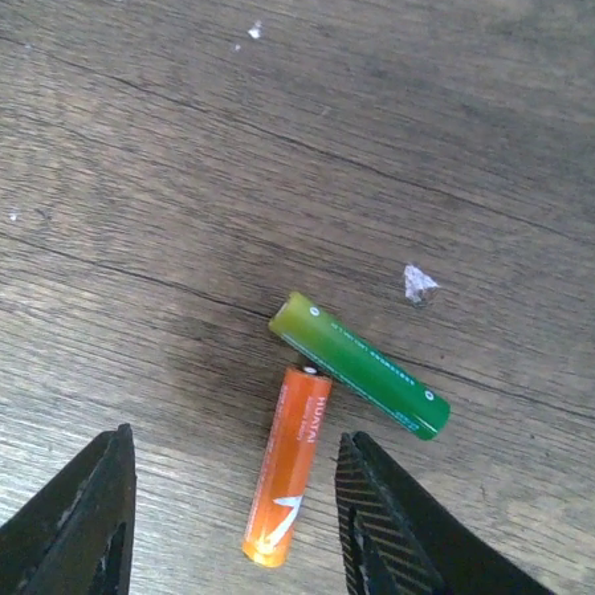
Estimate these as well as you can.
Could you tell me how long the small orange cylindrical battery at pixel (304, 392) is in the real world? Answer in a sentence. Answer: The estimate for the length of the small orange cylindrical battery at pixel (304, 392) is 1.7 in.
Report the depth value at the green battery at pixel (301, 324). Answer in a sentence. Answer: The camera sees the green battery at pixel (301, 324) at a depth of 4.3 in.
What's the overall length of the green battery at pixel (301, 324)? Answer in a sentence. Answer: The length of the green battery at pixel (301, 324) is about 1.7 in.
